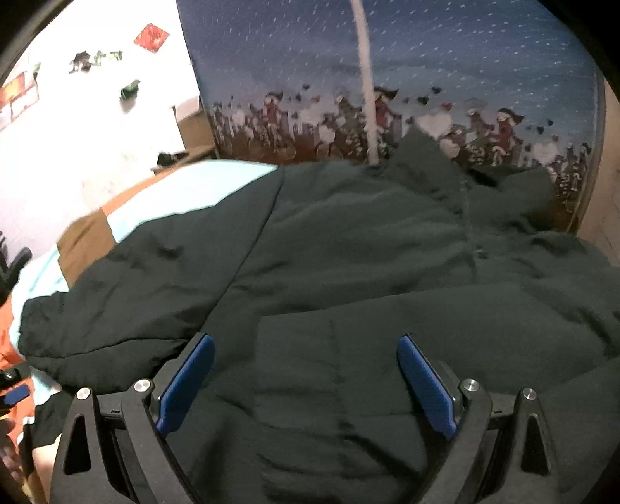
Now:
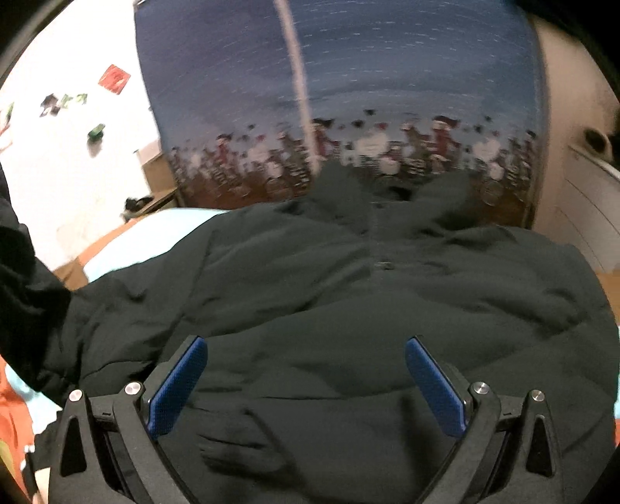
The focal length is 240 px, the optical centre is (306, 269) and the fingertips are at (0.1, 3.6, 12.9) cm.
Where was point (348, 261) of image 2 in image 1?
[446, 243]
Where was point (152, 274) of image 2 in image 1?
[195, 230]
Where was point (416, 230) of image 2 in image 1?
[504, 221]
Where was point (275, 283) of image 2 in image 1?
[362, 254]
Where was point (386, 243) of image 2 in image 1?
[478, 229]
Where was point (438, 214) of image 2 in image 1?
[524, 209]
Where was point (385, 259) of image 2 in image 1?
[480, 247]
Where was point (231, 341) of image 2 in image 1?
[299, 320]
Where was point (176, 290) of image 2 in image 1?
[227, 251]
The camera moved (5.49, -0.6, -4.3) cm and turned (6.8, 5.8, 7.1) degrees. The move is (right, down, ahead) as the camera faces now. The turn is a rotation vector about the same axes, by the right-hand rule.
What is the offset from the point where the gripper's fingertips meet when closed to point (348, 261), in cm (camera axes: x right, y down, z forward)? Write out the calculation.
In image 1: (446, 243)
Lens distortion: too large to triangulate
Estimated depth ≈ 22.4 cm
Right of the camera = (x - centre x) × depth / focal length = (348 - 306) × 22.4 / 240 = 3.9 cm
Down from the camera = (y - centre y) × depth / focal length = (261 - 269) × 22.4 / 240 = -0.7 cm
From the fingertips = (right, down, depth) - fingertips = (3.9, -0.7, 22.4) - (0.1, 3.6, 12.9) = (3.8, -4.3, 9.5) cm
Is that point where the fingertips would close? no
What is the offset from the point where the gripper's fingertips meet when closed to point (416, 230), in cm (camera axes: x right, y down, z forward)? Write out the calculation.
In image 1: (504, 221)
Lens distortion: too large to triangulate
Estimated depth ≈ 25.1 cm
Right of the camera ≈ 12.6 cm
Down from the camera ≈ -4.5 cm
From the fingertips = (right, down, depth) - fingertips = (12.6, -4.5, 25.1) - (0.1, 3.6, 12.9) = (12.5, -8.1, 12.2) cm
Is that point where the fingertips would close? no
